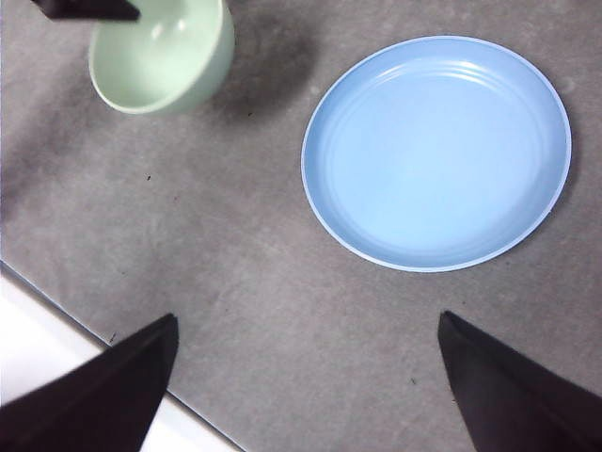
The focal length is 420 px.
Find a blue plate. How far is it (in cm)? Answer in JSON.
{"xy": [435, 159], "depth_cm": 34.8}
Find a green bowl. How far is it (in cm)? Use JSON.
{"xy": [162, 63], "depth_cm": 39.5}
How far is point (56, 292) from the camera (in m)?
0.421
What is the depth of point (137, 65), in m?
0.389
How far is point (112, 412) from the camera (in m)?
0.089
